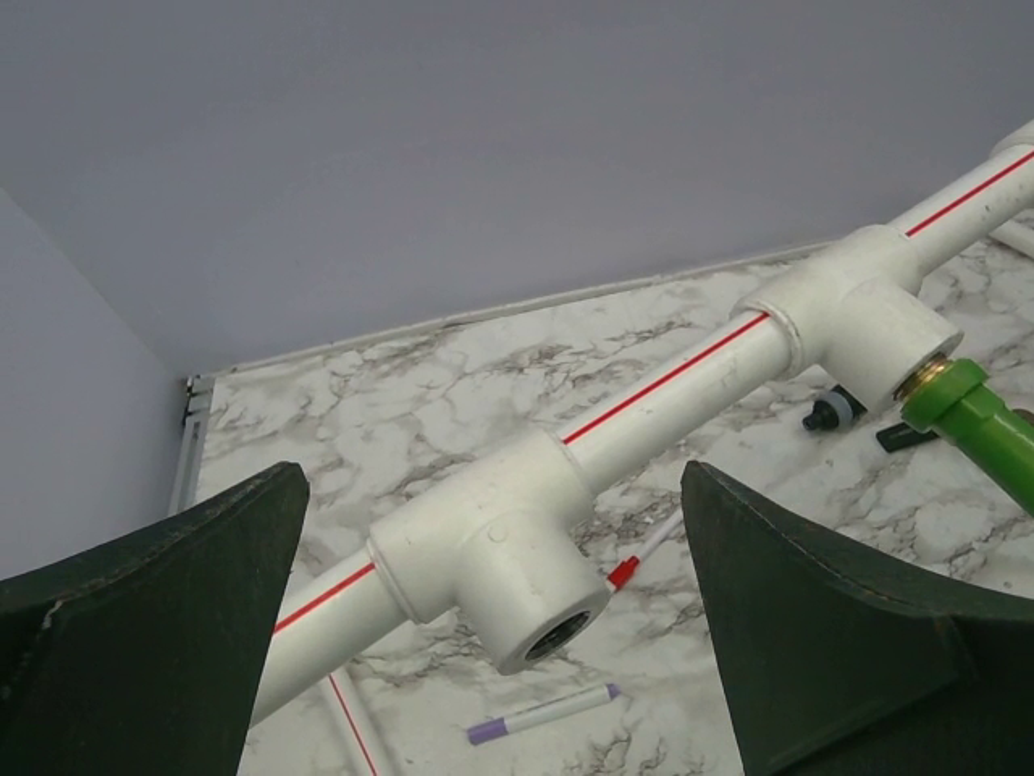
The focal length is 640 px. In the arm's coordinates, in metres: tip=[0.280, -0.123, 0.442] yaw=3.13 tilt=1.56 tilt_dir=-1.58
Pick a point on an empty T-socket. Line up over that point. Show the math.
Empty T-socket: pixel (517, 565)
Where the gripper would land: (510, 536)
Offset right in the picture ≈ 0.002 m
Offset up in the picture ≈ -0.008 m
Picture right, in the arm's axes = (cos(yaw), sin(yaw)) = (cos(3.13), sin(3.13)) = (-1.000, 0.012)
Picture up, in the arm's axes = (-sin(yaw), cos(yaw)) = (-0.012, -1.000)
Move = offset right · picture right + offset up · picture up = 0.002 · (-1.000, 0.012) + (-0.008) · (-0.012, -1.000) = (-0.002, 0.008) m
New position = tip + move = (0.280, -0.123) + (-0.002, 0.008) = (0.278, -0.115) m
Distance to move = √((-0.002)² + 0.008²) = 0.008 m
Already lined up (within 0.02 m)? 0.008 < 0.02, so yes
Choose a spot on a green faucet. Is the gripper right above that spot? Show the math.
Green faucet: pixel (986, 437)
Where the gripper would land: (510, 536)
Offset right in the picture ≈ 0.146 m
Offset up in the picture ≈ 0.032 m
Picture right, in the arm's axes = (cos(yaw), sin(yaw)) = (cos(3.13), sin(3.13)) = (-1.000, 0.012)
Picture up, in the arm's axes = (-sin(yaw), cos(yaw)) = (-0.012, -1.000)
Move = offset right · picture right + offset up · picture up = 0.146 · (-1.000, 0.012) + 0.032 · (-0.012, -1.000) = (-0.146, -0.030) m
New position = tip + move = (0.280, -0.123) + (-0.146, -0.030) = (0.134, -0.153) m
Distance to move = √((-0.146)² + (-0.030)²) = 0.149 m
Lined up (within 0.02 m)? 0.149 ≥ 0.02, so no
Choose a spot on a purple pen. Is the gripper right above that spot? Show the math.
Purple pen: pixel (542, 712)
Where the gripper would land: (510, 536)
Offset right in the picture ≈ -0.025 m (measured parallel to the ground, though from here the point appears right of the landing spot)
Offset up in the picture ≈ 0.045 m (measured parallel to the ground, though from here the point appears below the landing spot)
Picture right, in the arm's axes = (cos(yaw), sin(yaw)) = (cos(3.13), sin(3.13)) = (-1.000, 0.012)
Picture up, in the arm's axes = (-sin(yaw), cos(yaw)) = (-0.012, -1.000)
Move = offset right · picture right + offset up · picture up = -0.025 · (-1.000, 0.012) + 0.045 · (-0.012, -1.000) = (0.024, -0.045) m
New position = tip + move = (0.280, -0.123) + (0.024, -0.045) = (0.304, -0.168) m
Distance to move = √(0.024² + (-0.045)²) = 0.051 m
Lined up (within 0.02 m)? 0.051 ≥ 0.02, so no
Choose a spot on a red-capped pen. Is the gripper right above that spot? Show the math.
Red-capped pen: pixel (622, 571)
Where the gripper would land: (510, 536)
Offset right in the picture ≈ 0.051 m
Offset up in the picture ≈ 0.155 m (measured parallel to the ground, though from here the point appears below the landing spot)
Picture right, in the arm's axes = (cos(yaw), sin(yaw)) = (cos(3.13), sin(3.13)) = (-1.000, 0.012)
Picture up, in the arm's axes = (-sin(yaw), cos(yaw)) = (-0.012, -1.000)
Move = offset right · picture right + offset up · picture up = 0.051 · (-1.000, 0.012) + 0.155 · (-0.012, -1.000) = (-0.053, -0.154) m
New position = tip + move = (0.280, -0.123) + (-0.053, -0.154) = (0.227, -0.277) m
Distance to move = √((-0.053)² + (-0.154)²) = 0.163 m
Lined up (within 0.02 m)? 0.163 ≥ 0.02, so no
